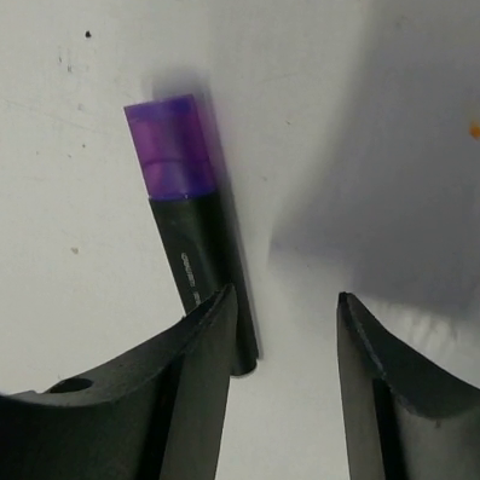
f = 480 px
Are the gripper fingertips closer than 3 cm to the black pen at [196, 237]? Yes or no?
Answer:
No.
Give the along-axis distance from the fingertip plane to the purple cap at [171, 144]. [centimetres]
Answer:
4.1 cm.
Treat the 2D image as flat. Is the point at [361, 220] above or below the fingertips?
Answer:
Above.
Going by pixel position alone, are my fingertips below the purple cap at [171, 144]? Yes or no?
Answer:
Yes.
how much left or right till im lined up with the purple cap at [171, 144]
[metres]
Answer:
Left by 0.038 m.
